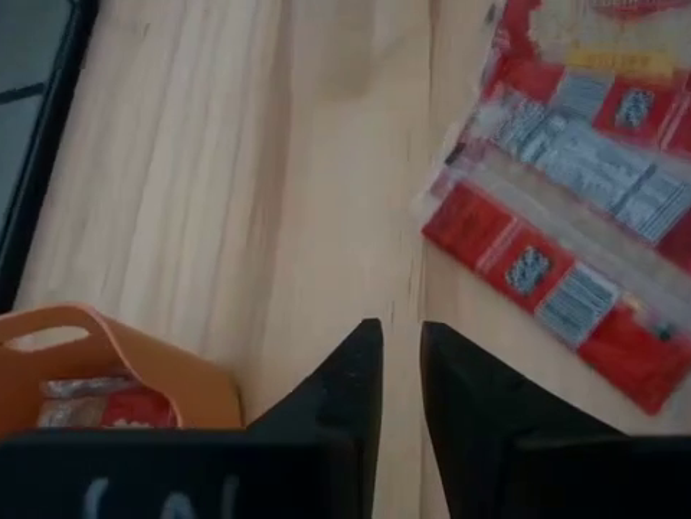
Range to pixel (x=300, y=315)?
Options: 325 millimeters | 807 millimeters | 512 millimeters
325 millimeters

How far into the scene is the packets at (x=621, y=188), counting from the camera?
Options: 121 millimeters | 1246 millimeters | 263 millimeters | 573 millimeters
263 millimeters

What's the depth of the basket at (x=88, y=339) in this frame?
Options: 58 millimeters | 279 millimeters | 26 millimeters | 127 millimeters
279 millimeters

How far are pixel (x=172, y=312) and the packets at (x=621, y=188) from each other?
Options: 324 millimeters | 507 millimeters | 794 millimeters
324 millimeters

What depth would a depth sensor at the camera report for pixel (x=662, y=32)?
Options: 79 millimeters | 43 millimeters | 147 millimeters | 273 millimeters
273 millimeters

What's the range from the camera to pixel (x=3, y=401)?
Options: 306 millimeters | 155 millimeters
306 millimeters

distance the basket at (x=88, y=339) and pixel (x=307, y=348)
Options: 408 millimeters | 131 millimeters | 232 millimeters
131 millimeters

